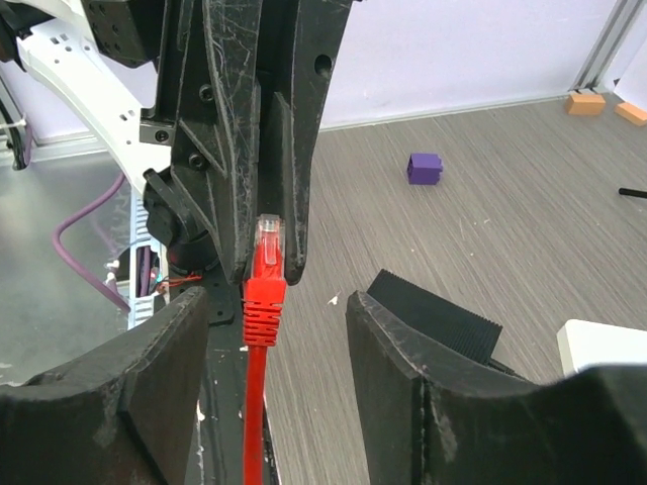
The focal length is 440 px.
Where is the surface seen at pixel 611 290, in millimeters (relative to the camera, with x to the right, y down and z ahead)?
(334, 56, 536)

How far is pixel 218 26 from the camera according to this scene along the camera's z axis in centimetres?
14.3

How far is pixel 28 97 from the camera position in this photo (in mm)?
617

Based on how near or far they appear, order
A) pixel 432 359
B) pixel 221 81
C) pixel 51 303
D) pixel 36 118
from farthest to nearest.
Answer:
pixel 36 118
pixel 51 303
pixel 221 81
pixel 432 359

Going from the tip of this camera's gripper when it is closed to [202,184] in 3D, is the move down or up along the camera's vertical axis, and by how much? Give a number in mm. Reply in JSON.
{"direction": "up", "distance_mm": 45}

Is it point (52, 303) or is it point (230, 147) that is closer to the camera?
point (230, 147)

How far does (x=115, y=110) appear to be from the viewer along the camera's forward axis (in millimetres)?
412

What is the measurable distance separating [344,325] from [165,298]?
8.14 inches

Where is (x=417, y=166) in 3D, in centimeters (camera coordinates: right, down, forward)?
(12.9, -10.6, 62.4)

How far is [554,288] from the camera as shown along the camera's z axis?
53.4 centimetres

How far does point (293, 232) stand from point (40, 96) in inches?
26.31

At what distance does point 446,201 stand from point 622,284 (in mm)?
226

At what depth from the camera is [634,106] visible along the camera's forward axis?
0.777 metres

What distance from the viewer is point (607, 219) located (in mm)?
614

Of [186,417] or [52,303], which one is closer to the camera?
[186,417]

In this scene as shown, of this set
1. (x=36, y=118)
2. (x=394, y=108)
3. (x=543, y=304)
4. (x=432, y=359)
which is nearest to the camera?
(x=432, y=359)

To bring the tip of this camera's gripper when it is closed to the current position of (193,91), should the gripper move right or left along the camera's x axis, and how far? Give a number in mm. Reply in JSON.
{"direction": "left", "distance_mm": 36}

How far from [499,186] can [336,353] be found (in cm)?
36.1

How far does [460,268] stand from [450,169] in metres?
0.189

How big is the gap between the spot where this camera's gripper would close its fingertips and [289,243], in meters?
0.020

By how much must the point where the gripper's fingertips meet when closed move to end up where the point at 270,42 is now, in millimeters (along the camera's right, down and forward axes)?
(-3, -92, 9)

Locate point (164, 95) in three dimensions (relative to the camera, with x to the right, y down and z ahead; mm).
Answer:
(-70, -64, 186)

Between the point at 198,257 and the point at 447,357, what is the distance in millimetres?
425

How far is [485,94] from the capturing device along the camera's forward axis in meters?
0.867

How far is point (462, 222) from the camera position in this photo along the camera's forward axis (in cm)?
59.9

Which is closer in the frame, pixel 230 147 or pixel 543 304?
pixel 230 147

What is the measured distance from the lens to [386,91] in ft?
2.625
